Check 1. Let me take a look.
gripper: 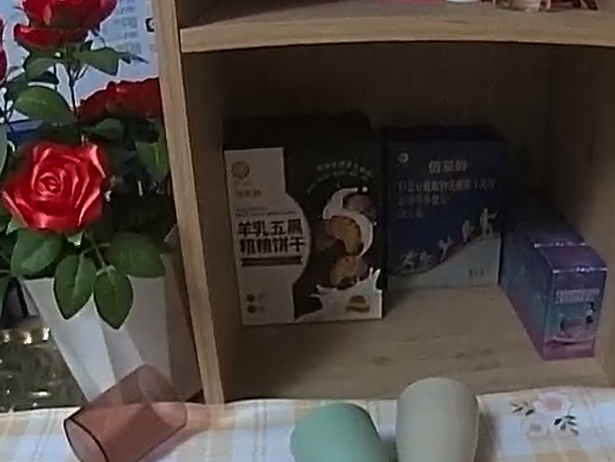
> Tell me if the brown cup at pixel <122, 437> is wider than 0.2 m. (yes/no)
No
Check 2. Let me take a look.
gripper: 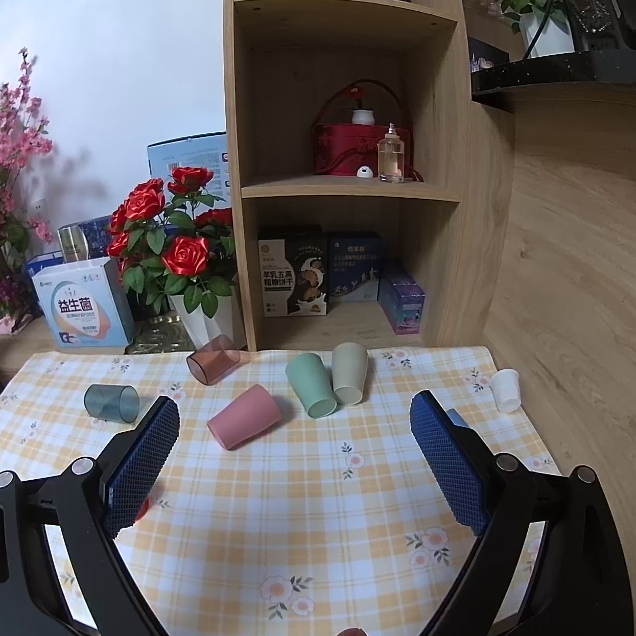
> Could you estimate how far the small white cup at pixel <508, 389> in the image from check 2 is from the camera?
0.479 m
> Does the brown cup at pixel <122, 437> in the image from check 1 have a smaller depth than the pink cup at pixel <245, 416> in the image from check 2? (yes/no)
No
